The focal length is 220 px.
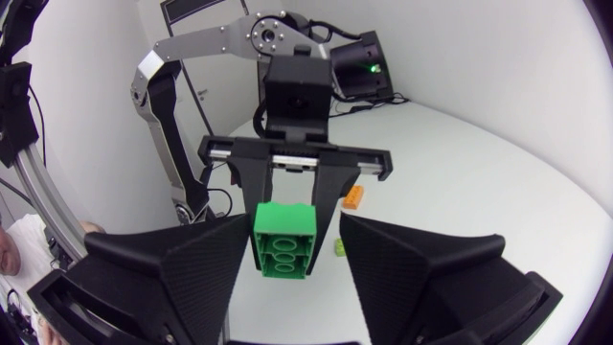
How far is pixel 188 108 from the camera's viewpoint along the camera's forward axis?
100.76 inches

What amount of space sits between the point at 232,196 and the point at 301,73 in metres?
0.623

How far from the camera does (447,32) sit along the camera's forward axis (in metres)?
0.517

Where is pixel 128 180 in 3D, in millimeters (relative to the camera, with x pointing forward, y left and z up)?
(1347, 1350, -154)

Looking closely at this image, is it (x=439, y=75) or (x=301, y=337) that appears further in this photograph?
(x=439, y=75)

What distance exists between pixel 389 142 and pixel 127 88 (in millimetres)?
2224

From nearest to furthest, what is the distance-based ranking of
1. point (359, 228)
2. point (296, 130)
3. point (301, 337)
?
point (359, 228), point (296, 130), point (301, 337)

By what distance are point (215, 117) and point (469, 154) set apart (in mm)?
2814

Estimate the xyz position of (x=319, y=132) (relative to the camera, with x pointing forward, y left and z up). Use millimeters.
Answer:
(168, -16, 22)

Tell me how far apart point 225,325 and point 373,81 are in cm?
43.1

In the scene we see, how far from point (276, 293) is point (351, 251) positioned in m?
0.313

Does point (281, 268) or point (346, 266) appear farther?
point (346, 266)

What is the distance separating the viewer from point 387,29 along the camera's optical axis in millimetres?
826

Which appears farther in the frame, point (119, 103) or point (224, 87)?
point (224, 87)

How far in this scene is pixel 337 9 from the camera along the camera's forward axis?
1.124 metres

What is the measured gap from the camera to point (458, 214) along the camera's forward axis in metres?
0.347

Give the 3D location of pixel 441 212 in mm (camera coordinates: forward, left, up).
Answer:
(371, -293, -105)

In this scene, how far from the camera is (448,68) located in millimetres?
605

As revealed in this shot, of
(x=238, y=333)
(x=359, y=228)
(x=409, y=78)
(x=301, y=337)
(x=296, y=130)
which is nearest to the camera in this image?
(x=359, y=228)

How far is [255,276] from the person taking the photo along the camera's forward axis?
391 mm

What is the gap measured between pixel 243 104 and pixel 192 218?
8.317 feet

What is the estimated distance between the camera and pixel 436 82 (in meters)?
0.710

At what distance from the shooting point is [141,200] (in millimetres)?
1433
